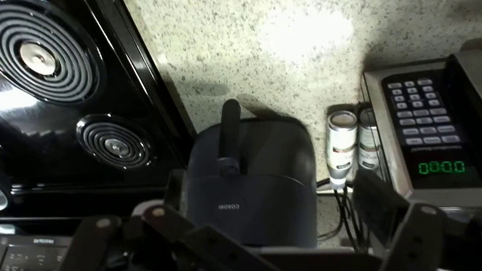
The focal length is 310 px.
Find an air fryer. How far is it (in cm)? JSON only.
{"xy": [263, 202], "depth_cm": 46.7}
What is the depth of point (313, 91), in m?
0.557
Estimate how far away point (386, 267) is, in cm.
7.9
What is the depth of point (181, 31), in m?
0.518
